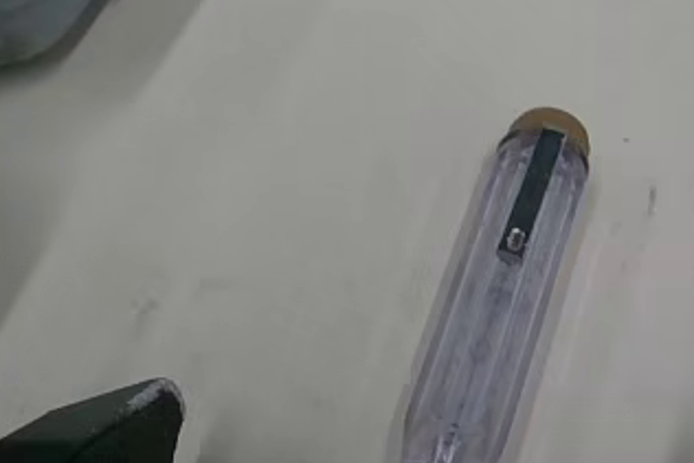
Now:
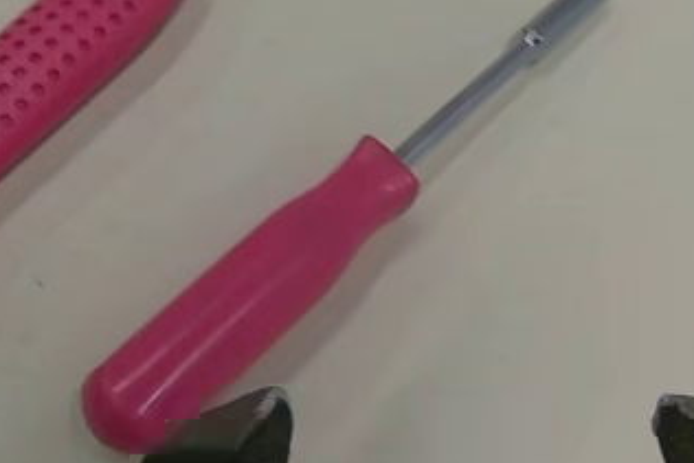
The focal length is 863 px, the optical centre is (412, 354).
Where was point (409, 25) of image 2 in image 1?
out of view
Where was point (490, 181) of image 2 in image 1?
out of view
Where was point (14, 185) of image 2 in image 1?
out of view
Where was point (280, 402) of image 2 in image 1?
on the gripper
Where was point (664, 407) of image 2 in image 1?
on the gripper
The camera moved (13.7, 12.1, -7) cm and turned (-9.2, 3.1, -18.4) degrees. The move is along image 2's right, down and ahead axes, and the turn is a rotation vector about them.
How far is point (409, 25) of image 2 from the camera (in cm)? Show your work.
Match in image 1: out of view, so can't triangulate
Depth by eye ≈ 20.6 cm
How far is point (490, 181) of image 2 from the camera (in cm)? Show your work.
Match in image 1: out of view, so can't triangulate
Depth by eye ≈ 20.2 cm
